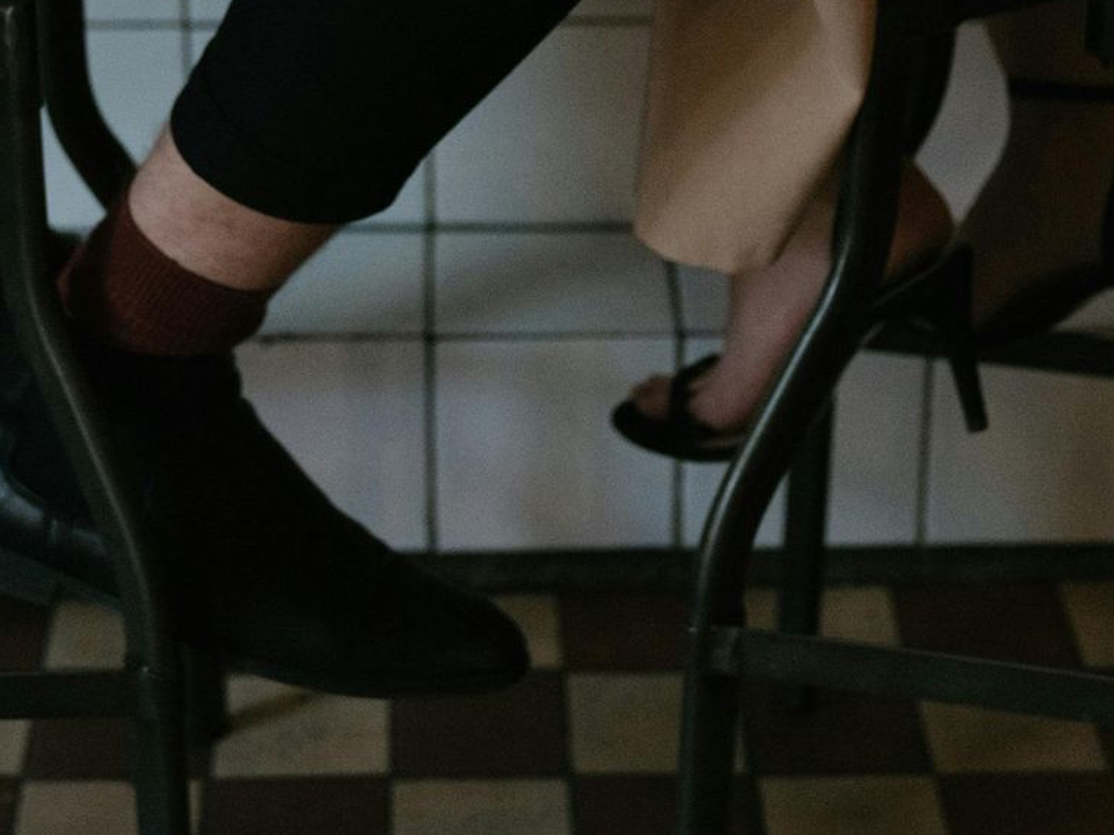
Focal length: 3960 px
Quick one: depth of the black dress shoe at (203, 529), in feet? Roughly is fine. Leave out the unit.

7

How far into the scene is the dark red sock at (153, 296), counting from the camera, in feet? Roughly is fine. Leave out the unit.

7

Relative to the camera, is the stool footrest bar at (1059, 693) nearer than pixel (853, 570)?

yes

